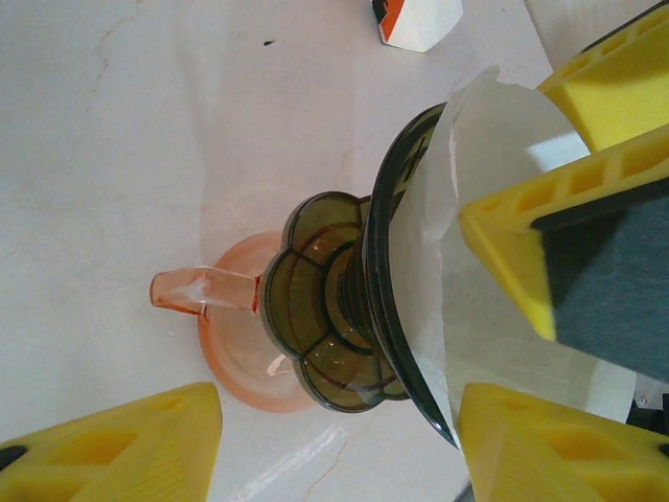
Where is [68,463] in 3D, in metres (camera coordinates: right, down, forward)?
(-0.040, 0.032, 0.061)

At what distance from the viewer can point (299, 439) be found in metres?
0.240

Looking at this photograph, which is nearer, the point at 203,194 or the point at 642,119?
the point at 642,119

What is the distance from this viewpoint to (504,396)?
0.082 metres

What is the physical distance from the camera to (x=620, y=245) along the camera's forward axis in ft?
0.250

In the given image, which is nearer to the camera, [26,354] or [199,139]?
[26,354]

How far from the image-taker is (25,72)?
207mm

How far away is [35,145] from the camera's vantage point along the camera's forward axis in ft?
0.662

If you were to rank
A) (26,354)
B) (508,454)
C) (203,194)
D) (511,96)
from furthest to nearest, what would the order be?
(203,194) → (26,354) → (511,96) → (508,454)

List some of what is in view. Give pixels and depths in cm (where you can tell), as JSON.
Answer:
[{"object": "dripper", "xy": [335, 303], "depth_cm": 16.8}, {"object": "coffee filter", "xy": [482, 168]}, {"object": "pink cup", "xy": [225, 315]}]

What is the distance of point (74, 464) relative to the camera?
60 mm

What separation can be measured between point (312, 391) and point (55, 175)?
0.167 m

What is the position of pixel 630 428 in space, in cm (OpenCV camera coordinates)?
(5.1, 3.0, 6.9)

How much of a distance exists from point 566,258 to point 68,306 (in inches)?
8.19

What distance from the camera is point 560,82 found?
144mm

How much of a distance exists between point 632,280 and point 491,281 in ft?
0.116

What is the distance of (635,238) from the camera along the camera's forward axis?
0.242 ft

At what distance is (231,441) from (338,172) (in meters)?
0.191
